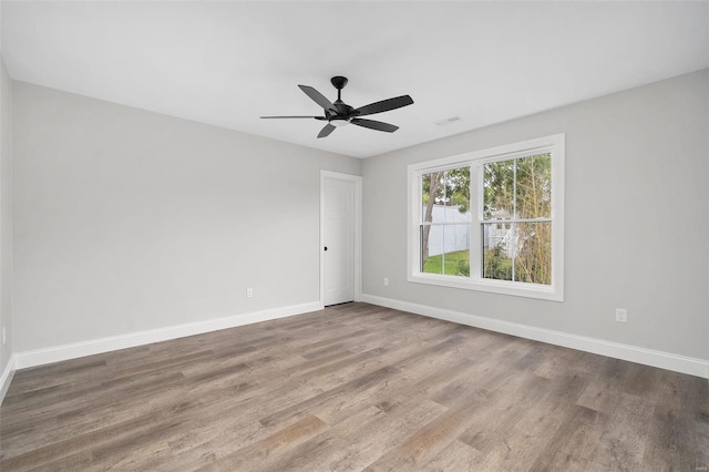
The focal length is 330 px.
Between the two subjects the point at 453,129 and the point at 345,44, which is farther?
the point at 453,129

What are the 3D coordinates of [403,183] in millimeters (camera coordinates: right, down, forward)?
(790, -843, 5250)

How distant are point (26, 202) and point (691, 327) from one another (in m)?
6.05

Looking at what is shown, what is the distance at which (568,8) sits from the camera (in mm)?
2051

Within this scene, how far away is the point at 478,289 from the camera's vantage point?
4301mm

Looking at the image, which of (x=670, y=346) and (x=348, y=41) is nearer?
(x=348, y=41)

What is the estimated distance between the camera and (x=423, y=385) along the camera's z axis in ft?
8.68

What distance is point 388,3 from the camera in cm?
203

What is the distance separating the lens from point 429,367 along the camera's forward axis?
118 inches

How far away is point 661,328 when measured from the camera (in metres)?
2.96

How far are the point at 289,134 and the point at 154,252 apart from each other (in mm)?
2257

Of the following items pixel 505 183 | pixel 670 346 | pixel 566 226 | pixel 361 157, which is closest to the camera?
pixel 670 346

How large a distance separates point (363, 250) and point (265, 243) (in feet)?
6.19

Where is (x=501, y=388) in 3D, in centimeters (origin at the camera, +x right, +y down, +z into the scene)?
(116, 120, 259)

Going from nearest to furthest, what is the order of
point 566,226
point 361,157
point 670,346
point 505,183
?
point 670,346 → point 566,226 → point 505,183 → point 361,157

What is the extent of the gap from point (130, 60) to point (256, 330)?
3.08 meters

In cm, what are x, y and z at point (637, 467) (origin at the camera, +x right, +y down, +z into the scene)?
(148, 121, 171)

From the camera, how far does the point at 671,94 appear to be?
2.91 meters

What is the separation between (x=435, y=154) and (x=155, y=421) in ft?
14.3

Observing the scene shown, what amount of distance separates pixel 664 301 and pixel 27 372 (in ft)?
18.7

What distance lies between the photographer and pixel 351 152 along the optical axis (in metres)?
5.48

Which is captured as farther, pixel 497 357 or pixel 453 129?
pixel 453 129

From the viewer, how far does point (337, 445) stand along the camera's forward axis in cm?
189
